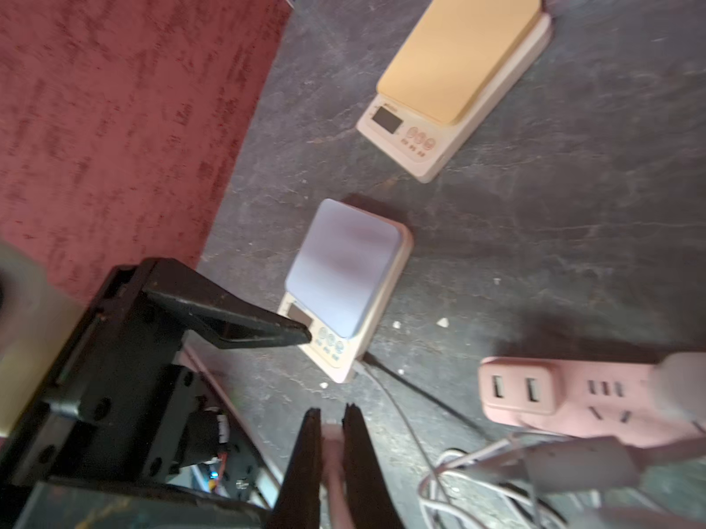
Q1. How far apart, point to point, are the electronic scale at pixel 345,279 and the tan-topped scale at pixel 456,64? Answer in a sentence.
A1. The electronic scale at pixel 345,279 and the tan-topped scale at pixel 456,64 are 23.6 centimeters apart.

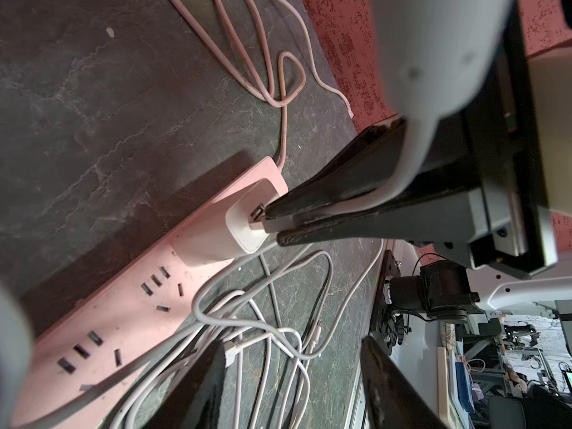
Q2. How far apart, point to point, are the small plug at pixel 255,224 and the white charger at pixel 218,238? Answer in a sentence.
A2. The small plug at pixel 255,224 and the white charger at pixel 218,238 are 2.0 centimeters apart.

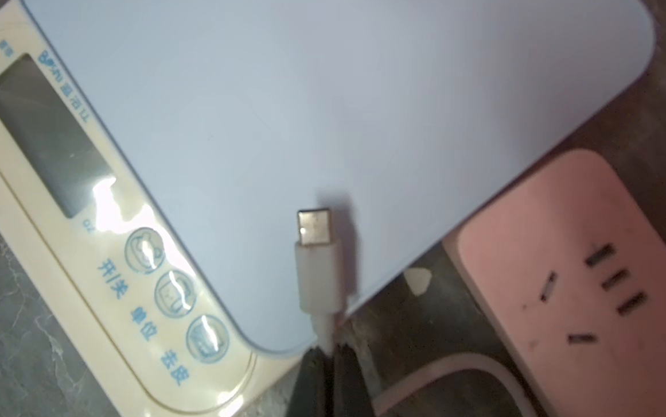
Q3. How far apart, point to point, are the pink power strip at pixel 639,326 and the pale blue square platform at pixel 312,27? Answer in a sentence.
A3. The pink power strip at pixel 639,326 and the pale blue square platform at pixel 312,27 are 10.6 centimeters apart.

